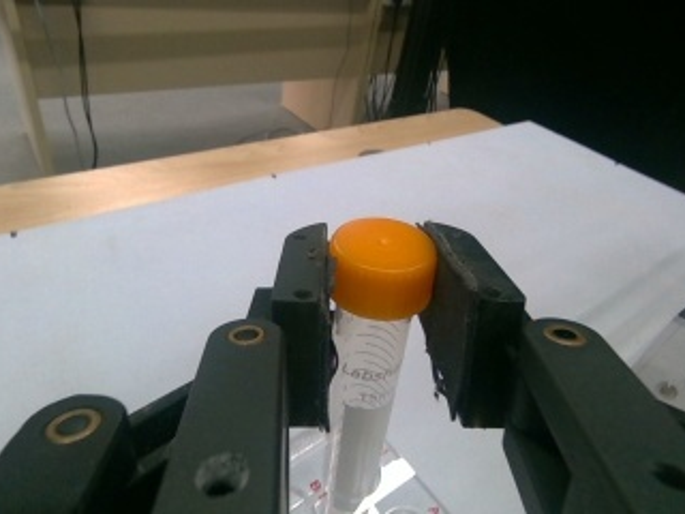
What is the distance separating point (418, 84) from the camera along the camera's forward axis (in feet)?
5.02

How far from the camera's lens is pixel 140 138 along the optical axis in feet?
6.12

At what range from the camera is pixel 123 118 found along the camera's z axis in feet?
6.52

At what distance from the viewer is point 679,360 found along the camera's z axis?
0.22 m

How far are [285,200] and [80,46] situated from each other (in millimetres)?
1195

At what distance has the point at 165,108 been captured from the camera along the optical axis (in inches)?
84.36

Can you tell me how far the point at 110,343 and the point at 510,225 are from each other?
320 millimetres

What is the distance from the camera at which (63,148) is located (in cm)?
157.0

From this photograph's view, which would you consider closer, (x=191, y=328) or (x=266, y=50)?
(x=191, y=328)

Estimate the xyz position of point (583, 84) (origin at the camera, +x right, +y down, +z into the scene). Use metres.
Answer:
(0.577, -0.414, 1.128)

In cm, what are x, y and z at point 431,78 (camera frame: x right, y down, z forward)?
(29.0, -58.6, 152.8)

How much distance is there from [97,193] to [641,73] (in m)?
1.11

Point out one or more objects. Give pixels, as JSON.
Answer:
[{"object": "orange-capped clear plastic tube", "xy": [375, 352]}]

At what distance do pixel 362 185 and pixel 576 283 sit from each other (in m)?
0.19

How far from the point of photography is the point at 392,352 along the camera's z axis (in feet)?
0.30

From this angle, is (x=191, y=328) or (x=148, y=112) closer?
(x=191, y=328)

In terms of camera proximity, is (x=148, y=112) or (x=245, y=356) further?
(x=148, y=112)

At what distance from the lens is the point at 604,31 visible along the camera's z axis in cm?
105.7
